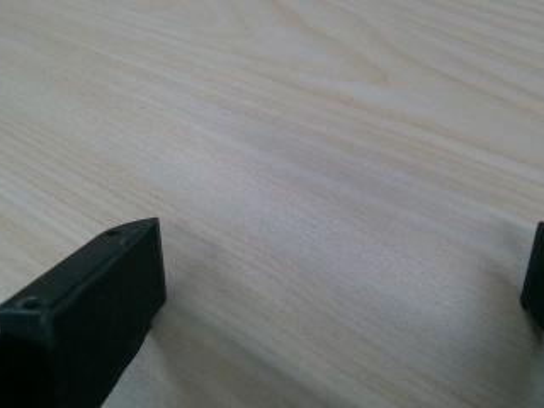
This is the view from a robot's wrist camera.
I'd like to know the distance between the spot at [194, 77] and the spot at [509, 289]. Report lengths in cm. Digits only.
12.1
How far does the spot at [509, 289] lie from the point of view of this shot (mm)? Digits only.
93
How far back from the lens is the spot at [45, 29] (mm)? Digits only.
151
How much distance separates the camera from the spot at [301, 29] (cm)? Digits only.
14.1
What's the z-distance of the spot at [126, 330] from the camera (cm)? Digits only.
7.2
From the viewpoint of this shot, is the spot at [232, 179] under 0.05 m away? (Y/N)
N
